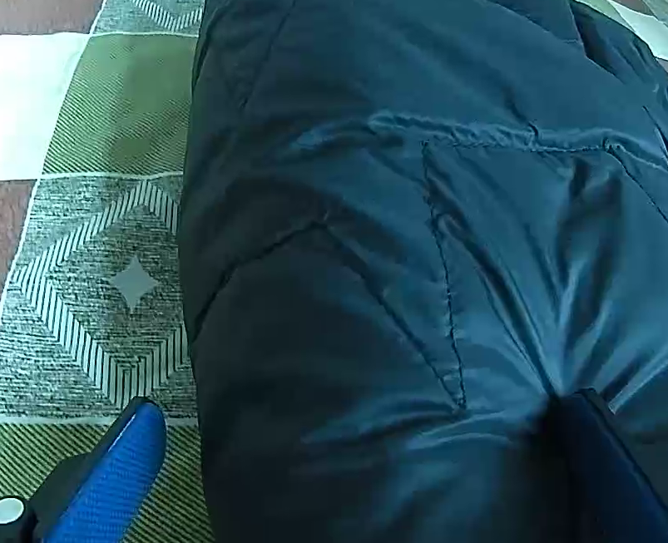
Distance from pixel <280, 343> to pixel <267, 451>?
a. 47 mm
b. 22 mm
b.
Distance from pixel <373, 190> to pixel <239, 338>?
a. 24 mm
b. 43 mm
b.
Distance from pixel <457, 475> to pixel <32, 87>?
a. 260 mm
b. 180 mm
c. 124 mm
a.
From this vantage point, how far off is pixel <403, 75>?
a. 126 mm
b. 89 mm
a.
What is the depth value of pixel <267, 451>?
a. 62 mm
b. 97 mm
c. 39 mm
b.
